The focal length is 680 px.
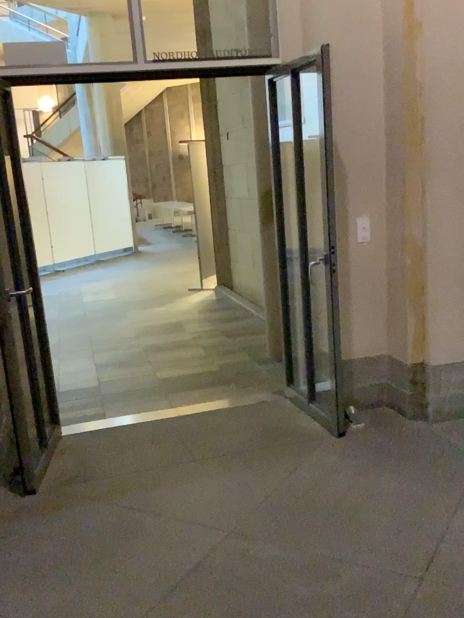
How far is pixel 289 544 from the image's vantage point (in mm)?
2810

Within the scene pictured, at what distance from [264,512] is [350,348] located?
61.6 inches

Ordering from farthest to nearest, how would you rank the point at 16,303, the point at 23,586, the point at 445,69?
the point at 445,69, the point at 16,303, the point at 23,586

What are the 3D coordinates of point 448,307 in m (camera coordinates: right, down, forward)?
(1.23, -0.01, 3.85)

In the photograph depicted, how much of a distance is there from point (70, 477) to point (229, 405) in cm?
124

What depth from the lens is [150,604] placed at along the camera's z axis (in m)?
2.49

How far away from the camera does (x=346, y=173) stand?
13.1 ft

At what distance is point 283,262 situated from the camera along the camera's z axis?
182 inches

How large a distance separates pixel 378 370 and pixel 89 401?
197cm

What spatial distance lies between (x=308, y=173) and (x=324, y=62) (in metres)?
0.64

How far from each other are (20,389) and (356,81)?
2.50m

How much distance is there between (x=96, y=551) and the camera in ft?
9.49

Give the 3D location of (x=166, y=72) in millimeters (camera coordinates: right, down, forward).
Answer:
(-400, -1436, 4100)

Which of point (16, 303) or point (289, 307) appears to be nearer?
point (16, 303)

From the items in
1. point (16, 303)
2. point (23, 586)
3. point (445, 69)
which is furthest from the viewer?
point (445, 69)

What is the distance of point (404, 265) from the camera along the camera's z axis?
4039 millimetres

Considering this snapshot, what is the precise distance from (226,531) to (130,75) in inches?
105

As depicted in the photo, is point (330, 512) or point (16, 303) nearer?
point (330, 512)

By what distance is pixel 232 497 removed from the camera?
326cm

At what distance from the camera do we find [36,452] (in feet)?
12.7

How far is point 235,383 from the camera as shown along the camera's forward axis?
4.90m

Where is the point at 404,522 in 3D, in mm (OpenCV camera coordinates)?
(736, 915, 2895)
